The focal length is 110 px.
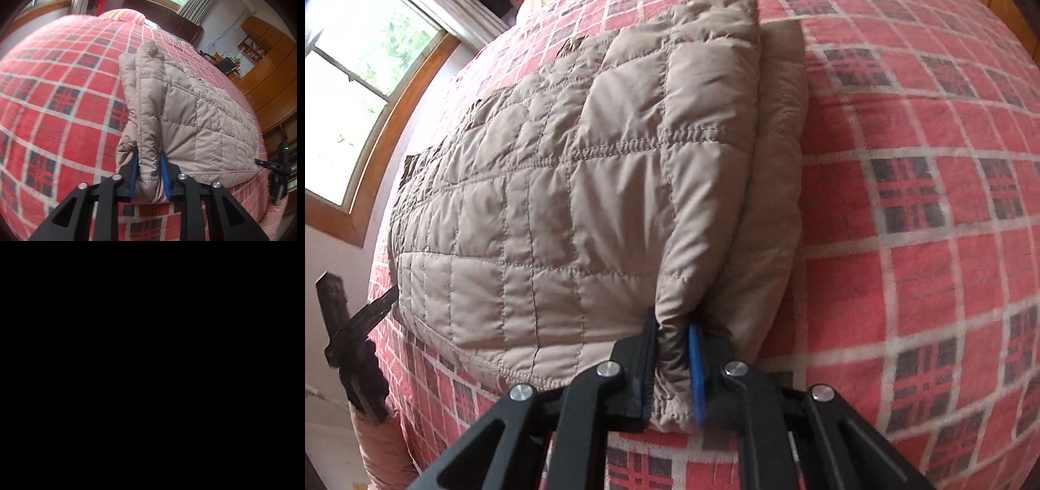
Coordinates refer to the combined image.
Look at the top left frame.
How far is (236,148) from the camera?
0.514 ft

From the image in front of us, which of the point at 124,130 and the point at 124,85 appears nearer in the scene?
the point at 124,130

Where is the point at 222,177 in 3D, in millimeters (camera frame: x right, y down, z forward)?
(111, 78, 131)

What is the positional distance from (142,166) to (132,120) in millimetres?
51

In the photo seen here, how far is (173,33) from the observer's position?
1789mm

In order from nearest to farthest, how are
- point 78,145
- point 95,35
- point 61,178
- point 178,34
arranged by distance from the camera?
1. point 61,178
2. point 78,145
3. point 95,35
4. point 178,34

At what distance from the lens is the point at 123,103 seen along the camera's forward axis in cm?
15.8

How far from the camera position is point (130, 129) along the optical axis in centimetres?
11.6

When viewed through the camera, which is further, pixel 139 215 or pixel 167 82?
pixel 167 82

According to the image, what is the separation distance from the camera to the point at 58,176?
0.264 ft

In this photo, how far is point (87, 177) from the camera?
96 millimetres

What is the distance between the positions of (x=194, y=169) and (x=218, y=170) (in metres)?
0.045

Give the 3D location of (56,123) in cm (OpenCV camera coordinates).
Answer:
(-11.1, -0.3, 10.3)

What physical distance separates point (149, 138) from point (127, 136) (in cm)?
2.5

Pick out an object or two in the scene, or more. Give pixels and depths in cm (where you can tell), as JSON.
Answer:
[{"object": "striped pillow", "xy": [126, 16]}, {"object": "red plaid cover", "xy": [55, 92], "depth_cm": 11.6}, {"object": "beige quilted jacket", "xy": [195, 115], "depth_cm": 14.4}]

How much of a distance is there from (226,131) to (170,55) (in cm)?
28.9

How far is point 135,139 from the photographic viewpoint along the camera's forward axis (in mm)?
109

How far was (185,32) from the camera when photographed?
1.735m
